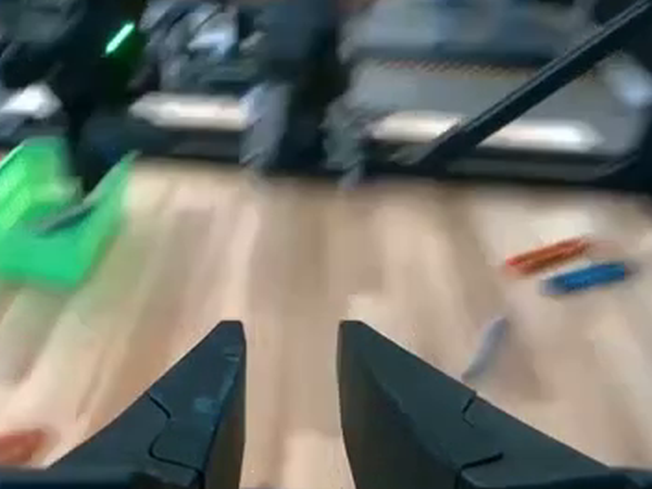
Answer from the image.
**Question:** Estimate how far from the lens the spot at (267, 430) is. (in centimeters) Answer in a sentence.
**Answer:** That's 37.8 cm.

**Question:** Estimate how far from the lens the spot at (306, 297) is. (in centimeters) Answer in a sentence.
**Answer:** That's 49.3 cm.

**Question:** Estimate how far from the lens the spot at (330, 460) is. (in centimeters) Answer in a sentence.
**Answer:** That's 36.6 cm.

